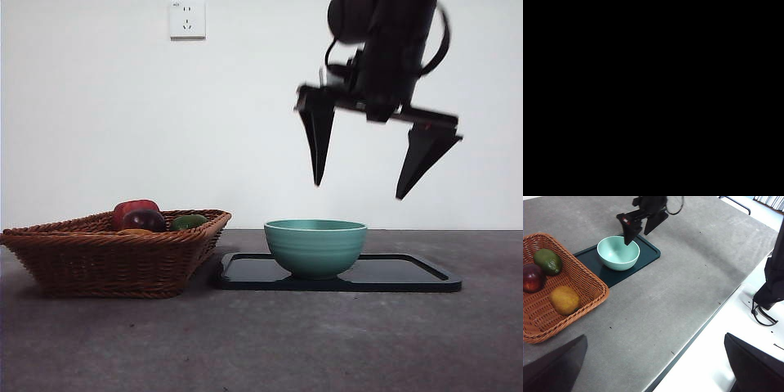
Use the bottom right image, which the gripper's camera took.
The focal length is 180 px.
Query: Range to the red apple located at [532, 277]? A rough figure will do. Answer in a sentence.
Result: The range from the camera to the red apple located at [532, 277] is 42 centimeters.
Query: Would you say the green fruit located at [548, 261] is wider than 8 centimeters?
Result: No.
Query: I need the length of the green fruit located at [548, 261]. A rough figure will do. Answer in a sentence.
Result: Measured along its longest side, the green fruit located at [548, 261] is about 7 centimeters.
Query: Which of the golden fruit located at [565, 300] or the mint-teal bowl located at [618, 252] is the shorter distance from the camera? Answer in a sentence.
Result: Between the mint-teal bowl located at [618, 252] and the golden fruit located at [565, 300], the nearer to the camera turns out to be the golden fruit.
